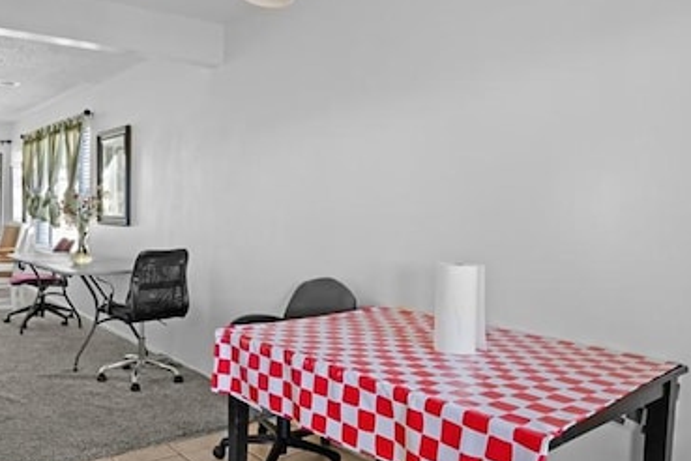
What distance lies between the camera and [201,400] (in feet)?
12.5

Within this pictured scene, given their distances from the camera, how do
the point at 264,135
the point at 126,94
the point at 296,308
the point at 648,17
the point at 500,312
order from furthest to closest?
the point at 126,94
the point at 264,135
the point at 296,308
the point at 500,312
the point at 648,17

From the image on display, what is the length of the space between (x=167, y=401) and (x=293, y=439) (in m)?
1.20

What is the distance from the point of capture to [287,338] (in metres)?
2.21

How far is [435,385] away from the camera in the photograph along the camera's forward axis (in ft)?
5.64

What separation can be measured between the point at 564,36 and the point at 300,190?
1634 mm

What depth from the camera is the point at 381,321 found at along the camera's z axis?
8.58ft

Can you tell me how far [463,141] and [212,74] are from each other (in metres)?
2.24

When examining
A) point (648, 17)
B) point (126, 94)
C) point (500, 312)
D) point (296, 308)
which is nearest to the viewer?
point (648, 17)

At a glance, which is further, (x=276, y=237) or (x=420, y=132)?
(x=276, y=237)

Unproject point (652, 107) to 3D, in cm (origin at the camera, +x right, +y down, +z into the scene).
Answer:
(99, -41, 215)

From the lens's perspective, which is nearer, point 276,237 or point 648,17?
point 648,17

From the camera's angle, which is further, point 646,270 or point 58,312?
point 58,312

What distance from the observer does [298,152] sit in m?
3.50

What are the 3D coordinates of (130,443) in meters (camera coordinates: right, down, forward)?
(-1.12, 1.10, 3.11)

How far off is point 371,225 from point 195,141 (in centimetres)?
192

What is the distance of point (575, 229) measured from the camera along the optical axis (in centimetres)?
234

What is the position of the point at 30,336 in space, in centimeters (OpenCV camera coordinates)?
(-288, 97, 532)

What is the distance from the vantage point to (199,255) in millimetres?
4421

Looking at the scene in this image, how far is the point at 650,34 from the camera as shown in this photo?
215cm

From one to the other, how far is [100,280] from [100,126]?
1.52 metres

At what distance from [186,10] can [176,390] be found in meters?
2.47

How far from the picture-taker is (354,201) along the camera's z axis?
10.4ft
